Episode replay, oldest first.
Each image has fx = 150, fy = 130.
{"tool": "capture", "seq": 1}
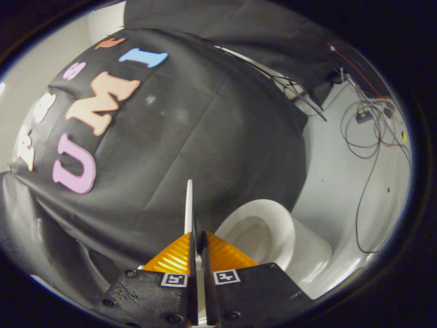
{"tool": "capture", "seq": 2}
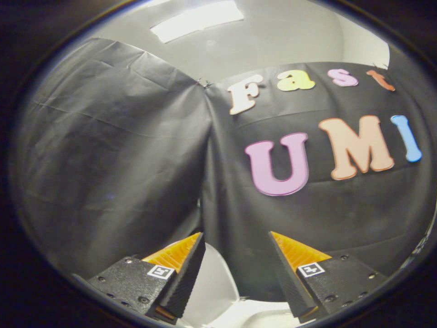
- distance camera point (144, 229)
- ~45.8 centimeters
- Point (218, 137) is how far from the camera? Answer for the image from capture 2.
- ~86.2 centimeters
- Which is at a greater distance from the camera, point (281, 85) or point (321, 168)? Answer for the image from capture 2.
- Point (281, 85)
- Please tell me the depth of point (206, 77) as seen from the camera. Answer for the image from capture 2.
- ~115.3 centimeters
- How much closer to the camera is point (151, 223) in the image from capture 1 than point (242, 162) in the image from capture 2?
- 18.6 centimeters
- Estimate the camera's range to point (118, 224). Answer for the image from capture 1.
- ~50.2 centimeters
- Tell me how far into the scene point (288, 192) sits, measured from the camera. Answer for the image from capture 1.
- ~62.4 centimeters
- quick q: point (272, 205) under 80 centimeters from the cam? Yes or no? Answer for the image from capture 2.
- Yes
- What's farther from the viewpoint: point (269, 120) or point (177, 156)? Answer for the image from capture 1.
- Point (269, 120)
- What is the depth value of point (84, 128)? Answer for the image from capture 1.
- ~44.1 centimeters
